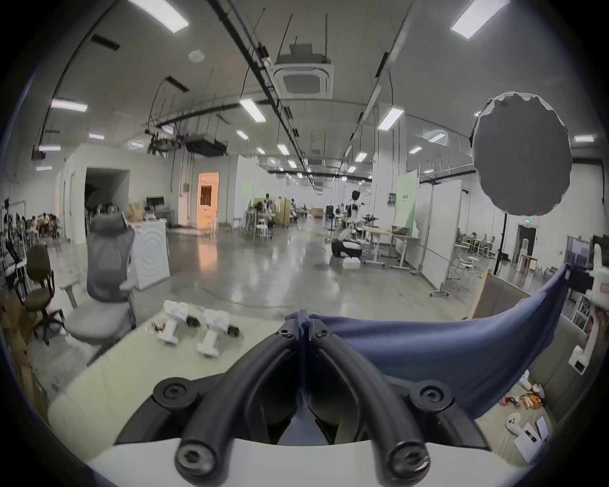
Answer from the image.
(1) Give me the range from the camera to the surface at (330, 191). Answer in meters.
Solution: Along the camera's viewing axis, the surface at (330, 191) is 7.03 m out.
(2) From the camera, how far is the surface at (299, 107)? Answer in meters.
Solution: Seen from the camera, the surface at (299, 107) lies at a depth of 5.51 m.
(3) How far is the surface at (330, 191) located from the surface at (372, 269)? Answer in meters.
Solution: The vector from the surface at (330, 191) to the surface at (372, 269) has a length of 4.47 m.
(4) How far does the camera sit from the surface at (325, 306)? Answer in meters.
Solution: Judging by eye, the surface at (325, 306) is 2.01 m from the camera.
